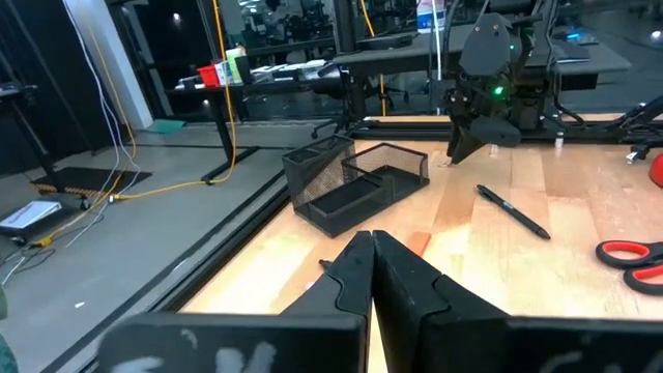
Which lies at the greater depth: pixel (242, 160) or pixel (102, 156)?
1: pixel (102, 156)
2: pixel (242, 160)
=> 1
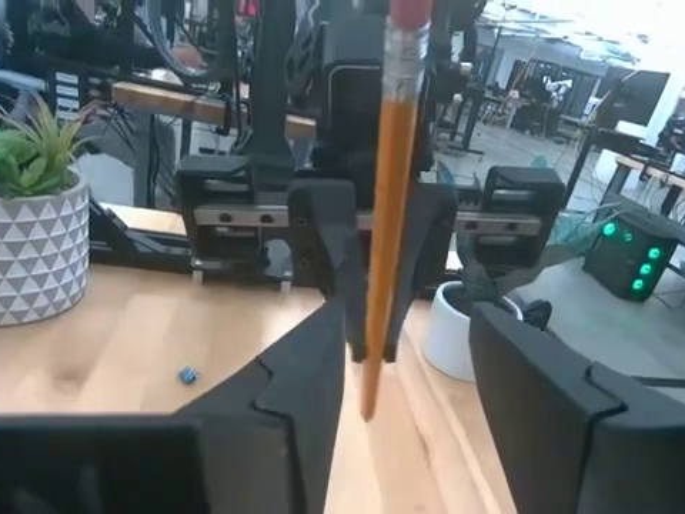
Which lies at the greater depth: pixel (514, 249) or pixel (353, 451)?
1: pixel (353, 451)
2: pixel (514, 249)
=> 1
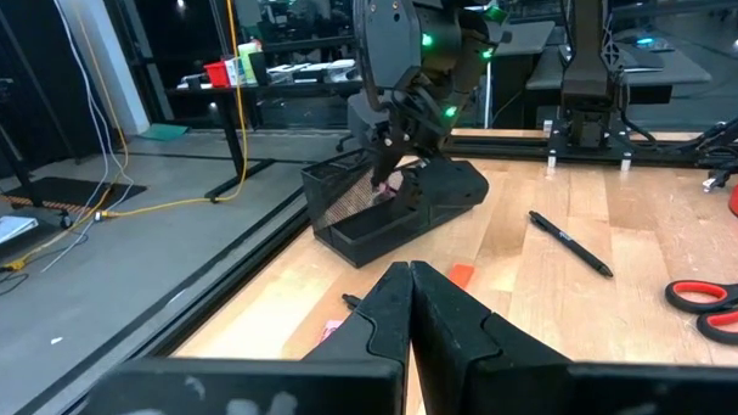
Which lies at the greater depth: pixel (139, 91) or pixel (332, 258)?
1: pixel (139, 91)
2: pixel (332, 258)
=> 1
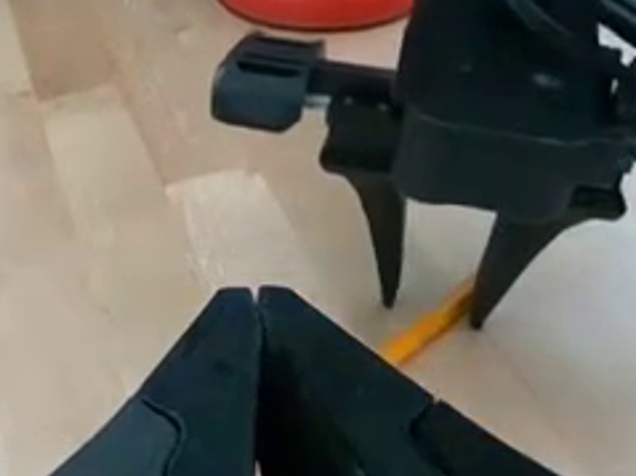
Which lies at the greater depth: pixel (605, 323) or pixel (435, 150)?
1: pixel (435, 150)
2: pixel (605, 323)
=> 2
